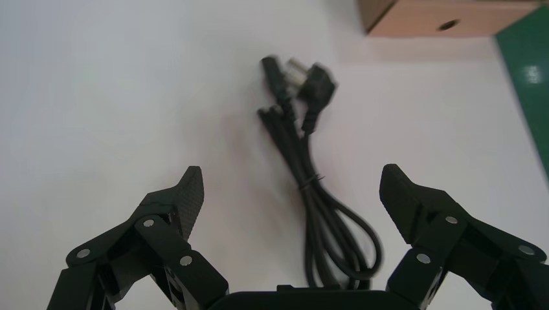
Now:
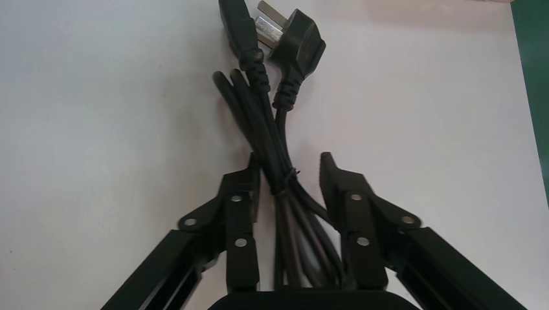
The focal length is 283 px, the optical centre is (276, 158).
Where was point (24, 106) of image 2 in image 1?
[156, 143]
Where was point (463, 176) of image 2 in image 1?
[469, 180]
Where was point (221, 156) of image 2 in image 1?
[278, 170]
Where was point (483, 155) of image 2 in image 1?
[485, 162]
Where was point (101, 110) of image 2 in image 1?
[200, 143]
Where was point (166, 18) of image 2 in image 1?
[236, 80]
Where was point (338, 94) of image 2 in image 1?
[358, 122]
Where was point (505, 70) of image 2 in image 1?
[494, 92]
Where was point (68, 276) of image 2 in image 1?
hidden
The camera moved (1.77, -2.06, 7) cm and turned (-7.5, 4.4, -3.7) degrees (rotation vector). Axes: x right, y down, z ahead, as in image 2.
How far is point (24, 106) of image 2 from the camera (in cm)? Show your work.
Same point in image 1: (156, 143)
Lens distortion: small
With the camera's turn undone = (156, 143) rotated by (7.5, -4.4, 3.7) degrees = (130, 95)
Shift in x = 130 - 24 = 106 px
Pixels from centre = 130 - 276 = -146 px
Depth = (focal length × move right - pixels from centre × move ahead) / shift = (283 × 1.77 - (-146) × 7) / 106 = (500.91 - (-1022)) / 106 = 1522.91 / 106 = 14.4 cm
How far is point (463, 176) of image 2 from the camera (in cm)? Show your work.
Same point in image 1: (469, 180)
Lens distortion: small
With the camera's turn undone = (469, 180) rotated by (7.5, -4.4, 3.7) degrees = (437, 154)
Shift in x = 437 - 463 = -26 px
Pixels from centre = 437 - 276 = 161 px
Depth = (focal length × move right - pixels from centre × move ahead) / shift = (283 × 1.77 - 161 × 7) / (-26) = (500.91 - 1127) / (-26) = -626.09 / (-26) = 24.1 cm
